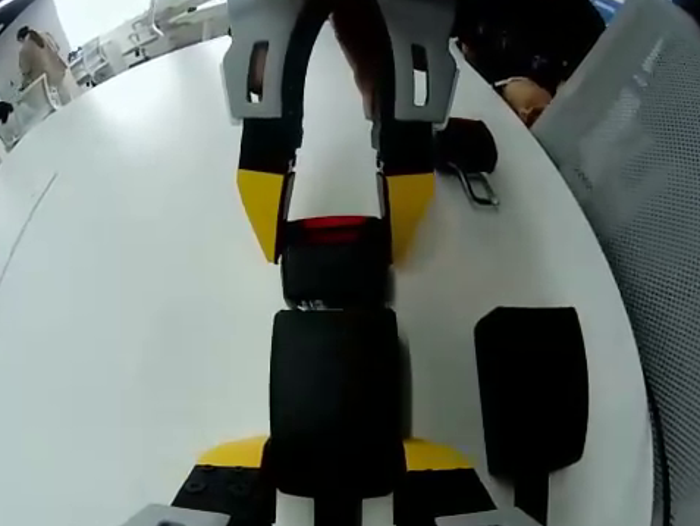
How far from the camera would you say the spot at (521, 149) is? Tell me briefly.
From where the picture was taken, the spot at (521, 149) is about 24.3 centimetres away.

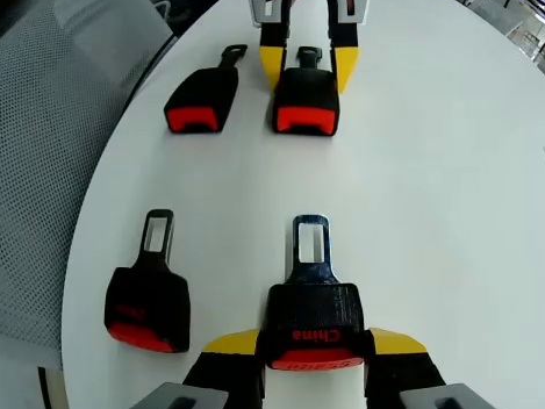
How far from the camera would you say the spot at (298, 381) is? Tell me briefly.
From where the picture was taken, the spot at (298, 381) is about 11.7 centimetres away.

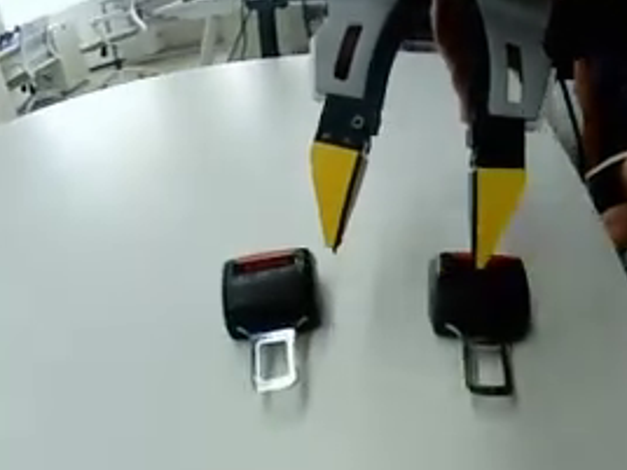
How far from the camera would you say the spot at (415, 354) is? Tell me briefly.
From where the picture was taken, the spot at (415, 354) is about 23.2 centimetres away.

